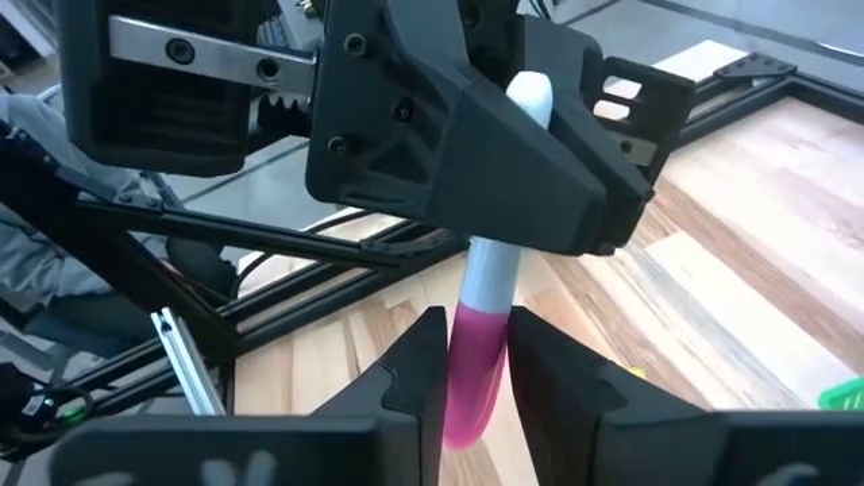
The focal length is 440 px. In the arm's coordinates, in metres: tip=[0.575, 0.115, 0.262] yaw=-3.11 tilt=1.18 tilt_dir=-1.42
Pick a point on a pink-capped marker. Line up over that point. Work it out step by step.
Pink-capped marker: pixel (478, 338)
Going straight down, the gripper lands at: (475, 319)
Offset right in the image ≈ 0.002 m
Offset up in the image ≈ -0.012 m
Image right, in the arm's axes = (cos(yaw), sin(yaw)) = (cos(-3.11), sin(-3.11)) = (-1.000, -0.032)
Image up, in the arm's axes = (-sin(yaw), cos(yaw)) = (0.032, -1.000)
Move = offset right × image right + offset up × image up = 0.002 × (-1.000, -0.032) + (-0.012) × (0.032, -1.000) = (-0.002, 0.012) m
Target = tip + move = (0.575, 0.115) + (-0.002, 0.012) = (0.573, 0.127) m
Length of the move = √((-0.002)² + 0.012²) = 0.012 m
Lined up before the move (within 0.02 m)? 0.012 < 0.02, so yes
